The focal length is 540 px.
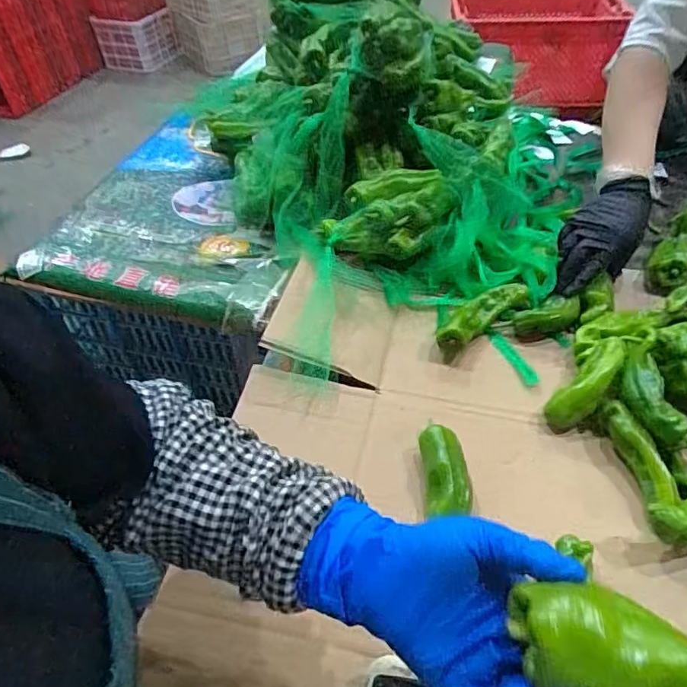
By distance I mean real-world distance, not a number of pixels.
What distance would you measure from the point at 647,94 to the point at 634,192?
0.564ft

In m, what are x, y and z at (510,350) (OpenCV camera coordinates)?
(0.206, 0.008, 0.664)

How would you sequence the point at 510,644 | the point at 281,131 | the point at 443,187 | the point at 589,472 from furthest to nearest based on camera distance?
the point at 281,131 → the point at 443,187 → the point at 589,472 → the point at 510,644

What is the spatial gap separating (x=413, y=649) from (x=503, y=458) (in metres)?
0.295

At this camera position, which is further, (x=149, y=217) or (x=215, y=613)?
(x=149, y=217)

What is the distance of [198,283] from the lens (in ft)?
2.534

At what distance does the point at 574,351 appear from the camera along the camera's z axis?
0.632 m

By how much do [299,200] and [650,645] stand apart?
706 millimetres

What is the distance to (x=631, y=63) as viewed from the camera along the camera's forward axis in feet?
2.497

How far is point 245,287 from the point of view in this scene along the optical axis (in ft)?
2.515

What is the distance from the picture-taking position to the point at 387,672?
0.397 m

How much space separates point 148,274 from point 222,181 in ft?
0.802

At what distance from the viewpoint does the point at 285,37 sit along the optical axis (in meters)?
0.983

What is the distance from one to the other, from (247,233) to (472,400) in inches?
17.53

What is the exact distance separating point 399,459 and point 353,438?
2.13 inches

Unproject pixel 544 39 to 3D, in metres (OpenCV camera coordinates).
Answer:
(0.724, -1.094, 1.908)

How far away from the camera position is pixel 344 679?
0.432 meters

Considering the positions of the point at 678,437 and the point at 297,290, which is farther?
the point at 297,290

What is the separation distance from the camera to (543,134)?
40.22 inches

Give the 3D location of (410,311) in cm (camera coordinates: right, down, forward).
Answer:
(8.8, -4.3, 71.0)

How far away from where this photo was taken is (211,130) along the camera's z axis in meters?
0.955

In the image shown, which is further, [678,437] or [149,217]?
[149,217]

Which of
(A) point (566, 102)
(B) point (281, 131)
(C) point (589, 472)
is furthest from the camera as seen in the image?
(A) point (566, 102)
